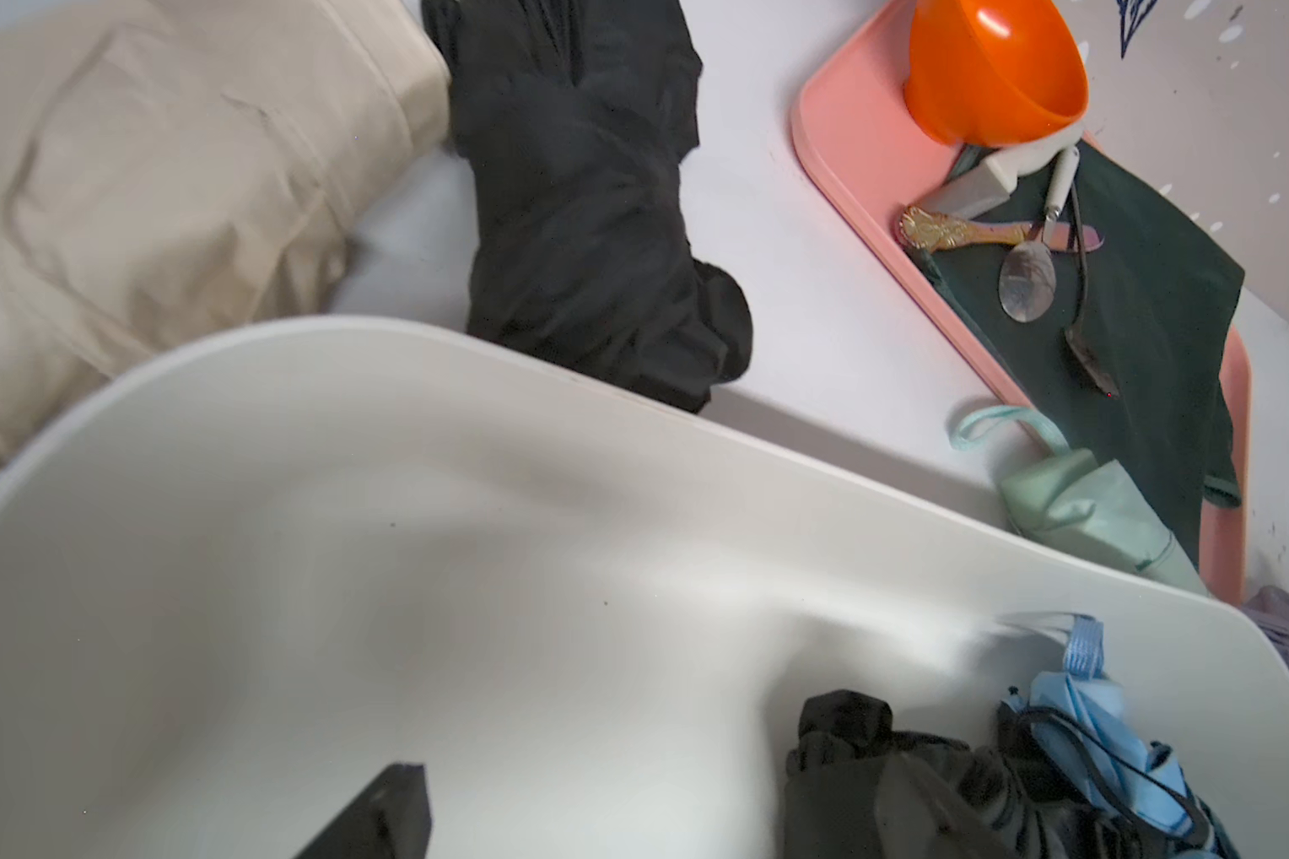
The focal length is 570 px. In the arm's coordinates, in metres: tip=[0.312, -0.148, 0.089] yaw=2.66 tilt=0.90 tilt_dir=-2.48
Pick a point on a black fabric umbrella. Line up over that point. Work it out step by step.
Black fabric umbrella: at (567, 50)
Where the gripper would land: (531, 738)
Gap right in the picture ≈ -0.016 m (as if seen from straight overhead; perspective puts the point's pixel right of the landing spot)
Gap up in the picture ≈ 0.175 m
Picture right, in the arm's axes = (cos(yaw), sin(yaw)) = (cos(2.66), sin(2.66)) = (-0.886, 0.463)
Picture up, in the arm's axes = (-sin(yaw), cos(yaw)) = (-0.463, -0.886)
Move = gap right × picture right + gap up × picture up = -0.016 × (-0.886, 0.463) + 0.175 × (-0.463, -0.886) = (-0.067, -0.162) m
Target = tip + move = (0.312, -0.148) + (-0.067, -0.162) = (0.245, -0.310) m
Length of the move = √((-0.067)² + (-0.162)²) = 0.175 m
Lined up before the move (within 0.02 m)? 0.175 ≥ 0.02, so no
